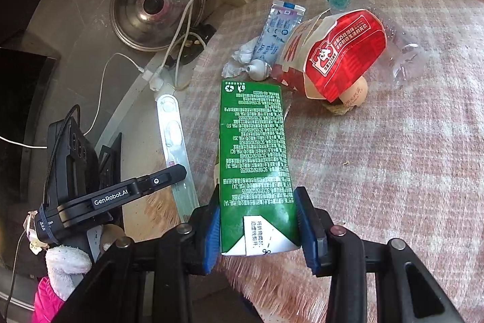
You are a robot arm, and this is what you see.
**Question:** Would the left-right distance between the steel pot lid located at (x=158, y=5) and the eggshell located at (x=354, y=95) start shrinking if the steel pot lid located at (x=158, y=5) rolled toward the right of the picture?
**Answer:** yes

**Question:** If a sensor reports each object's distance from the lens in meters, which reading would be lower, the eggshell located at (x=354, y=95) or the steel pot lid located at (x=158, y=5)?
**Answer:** the eggshell

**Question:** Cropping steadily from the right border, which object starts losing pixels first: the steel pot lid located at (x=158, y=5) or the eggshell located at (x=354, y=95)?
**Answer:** the eggshell

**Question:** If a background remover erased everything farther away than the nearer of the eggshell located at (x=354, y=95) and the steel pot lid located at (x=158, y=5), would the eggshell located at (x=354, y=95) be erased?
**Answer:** no

